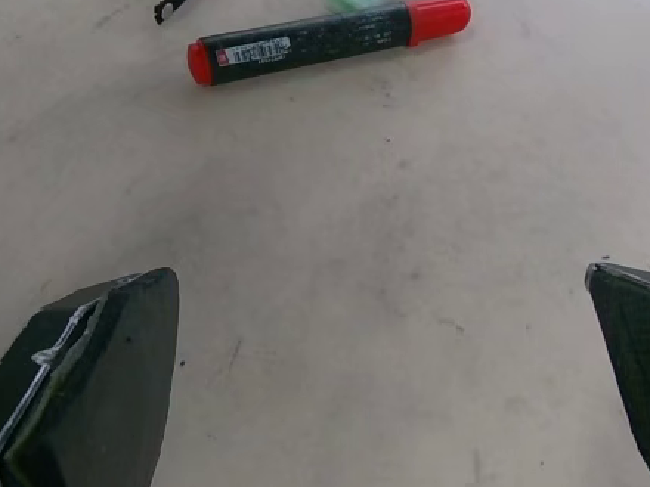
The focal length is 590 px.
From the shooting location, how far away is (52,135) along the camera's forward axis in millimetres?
192

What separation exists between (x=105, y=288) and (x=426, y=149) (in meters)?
0.154

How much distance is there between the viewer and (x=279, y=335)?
175 mm

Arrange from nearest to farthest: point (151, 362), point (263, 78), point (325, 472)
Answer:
point (151, 362), point (325, 472), point (263, 78)

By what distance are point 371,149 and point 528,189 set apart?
0.059 m

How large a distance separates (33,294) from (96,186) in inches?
1.56

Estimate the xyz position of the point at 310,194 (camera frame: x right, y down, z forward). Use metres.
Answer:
(-0.005, -0.017, 0.199)

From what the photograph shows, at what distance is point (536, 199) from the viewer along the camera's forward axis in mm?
210

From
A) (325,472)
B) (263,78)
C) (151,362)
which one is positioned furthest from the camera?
(263,78)

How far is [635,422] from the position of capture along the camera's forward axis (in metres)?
0.088

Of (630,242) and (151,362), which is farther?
(630,242)

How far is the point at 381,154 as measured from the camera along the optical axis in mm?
211

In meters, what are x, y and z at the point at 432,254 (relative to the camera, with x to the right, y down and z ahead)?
(0.036, 0.004, 0.195)

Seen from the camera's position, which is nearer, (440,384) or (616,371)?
(616,371)

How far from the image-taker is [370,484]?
0.160m

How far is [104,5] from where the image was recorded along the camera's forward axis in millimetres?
223

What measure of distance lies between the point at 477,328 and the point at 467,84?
0.102 meters

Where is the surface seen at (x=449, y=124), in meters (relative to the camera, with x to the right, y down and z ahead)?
(0.047, -0.045, 0.221)

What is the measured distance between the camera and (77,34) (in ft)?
0.702

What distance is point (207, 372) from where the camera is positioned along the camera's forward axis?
167mm

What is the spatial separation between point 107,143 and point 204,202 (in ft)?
0.132

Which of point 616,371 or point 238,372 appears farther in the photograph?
point 238,372

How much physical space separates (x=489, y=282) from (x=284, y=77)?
0.351 feet
